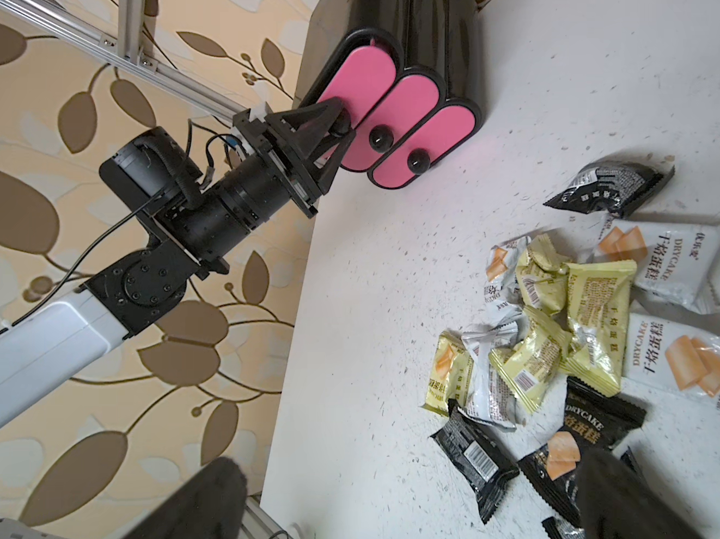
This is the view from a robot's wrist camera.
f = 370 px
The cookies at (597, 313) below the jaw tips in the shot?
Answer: no
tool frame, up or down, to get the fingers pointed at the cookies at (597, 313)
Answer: down
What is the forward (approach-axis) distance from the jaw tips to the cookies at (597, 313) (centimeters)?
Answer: 15.6 centimetres
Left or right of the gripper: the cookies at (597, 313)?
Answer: right
